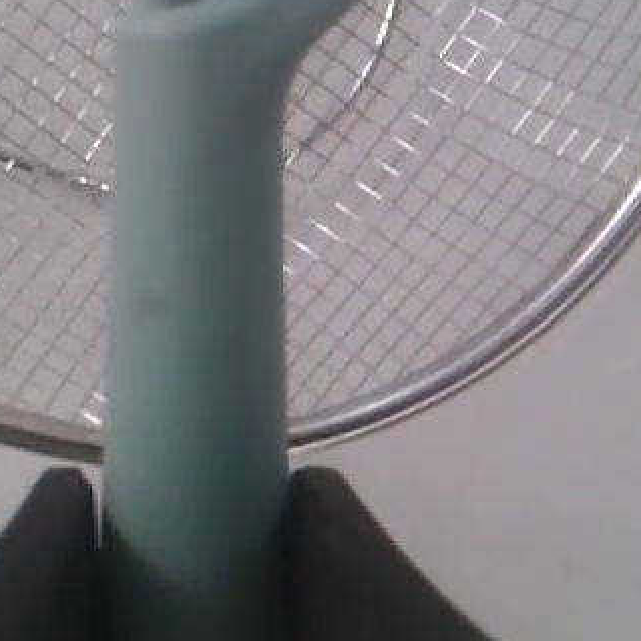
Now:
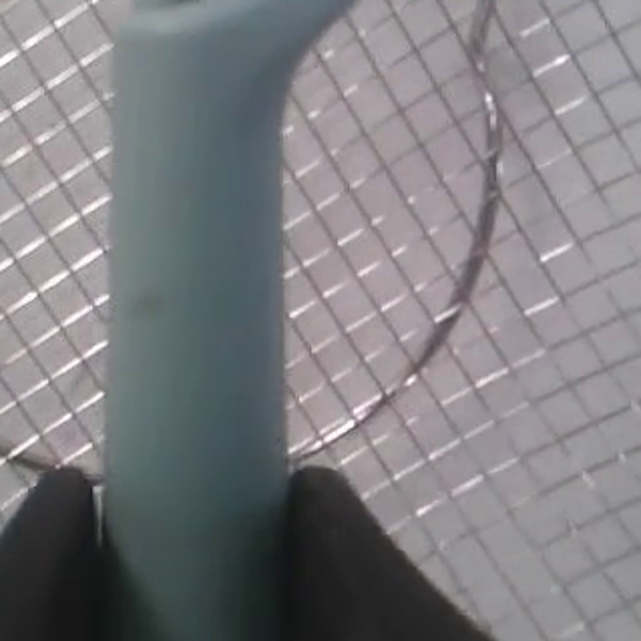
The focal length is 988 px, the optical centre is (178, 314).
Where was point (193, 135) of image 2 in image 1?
moved
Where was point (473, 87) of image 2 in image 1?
out of view
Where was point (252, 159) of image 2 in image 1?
moved
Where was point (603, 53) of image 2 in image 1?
out of view
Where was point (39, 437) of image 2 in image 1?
hidden
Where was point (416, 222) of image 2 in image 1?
out of view
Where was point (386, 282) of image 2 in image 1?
out of view
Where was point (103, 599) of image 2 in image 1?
on the gripper
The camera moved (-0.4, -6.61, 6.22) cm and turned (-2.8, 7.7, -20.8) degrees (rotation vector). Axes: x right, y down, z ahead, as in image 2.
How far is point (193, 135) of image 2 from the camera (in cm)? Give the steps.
Same point in image 1: it moved, so can't triangulate
Depth by eye ≈ 10.0 cm
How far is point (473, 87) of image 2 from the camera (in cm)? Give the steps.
Same point in image 1: out of view, so can't triangulate
Depth by eye ≈ 16.0 cm
